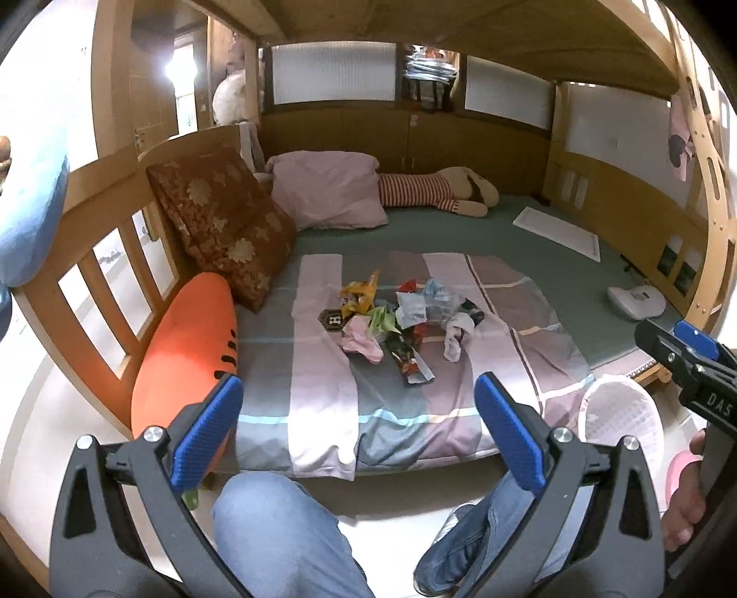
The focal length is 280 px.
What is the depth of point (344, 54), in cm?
116.6
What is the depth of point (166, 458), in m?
0.061
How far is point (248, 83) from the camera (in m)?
1.105
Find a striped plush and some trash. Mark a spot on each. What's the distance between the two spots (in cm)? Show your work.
Striped plush: pixel (397, 190), depth ≈ 127.0 cm
Trash: pixel (357, 339), depth ≈ 57.0 cm
Difference across the image ≈ 62.3 cm
Depth difference = 127.0 − 57.0 = 70.0 cm
Distance = √(difference across the image² + depth difference²) = √(62.3² + 70.0²) = 93.7 cm
